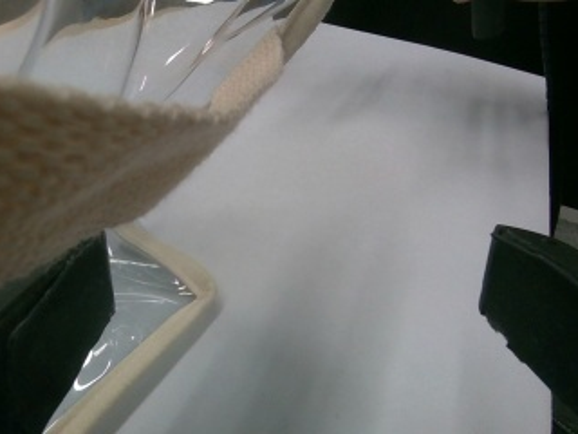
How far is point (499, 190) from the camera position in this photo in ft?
0.950

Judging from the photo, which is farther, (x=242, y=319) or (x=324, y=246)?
(x=324, y=246)

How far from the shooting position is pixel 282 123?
0.313m

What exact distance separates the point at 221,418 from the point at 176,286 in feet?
0.195

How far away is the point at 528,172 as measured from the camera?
31.7 cm

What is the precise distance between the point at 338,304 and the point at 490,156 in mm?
219

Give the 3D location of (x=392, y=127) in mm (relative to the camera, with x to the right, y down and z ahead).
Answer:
(87, -76, 341)

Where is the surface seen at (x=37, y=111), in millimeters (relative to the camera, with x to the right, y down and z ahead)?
(-22, -9, 32)

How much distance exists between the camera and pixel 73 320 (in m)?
0.072

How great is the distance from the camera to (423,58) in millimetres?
509

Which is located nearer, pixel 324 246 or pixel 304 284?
pixel 304 284

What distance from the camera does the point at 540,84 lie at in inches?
19.63

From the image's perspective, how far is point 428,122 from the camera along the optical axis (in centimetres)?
36.2

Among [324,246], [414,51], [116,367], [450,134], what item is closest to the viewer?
[116,367]

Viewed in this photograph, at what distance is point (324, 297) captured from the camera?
18.6 centimetres

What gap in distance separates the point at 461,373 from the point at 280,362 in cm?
7.6

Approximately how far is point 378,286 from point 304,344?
0.175 ft

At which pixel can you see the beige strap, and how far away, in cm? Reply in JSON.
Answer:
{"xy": [9, 172], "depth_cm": 3.3}
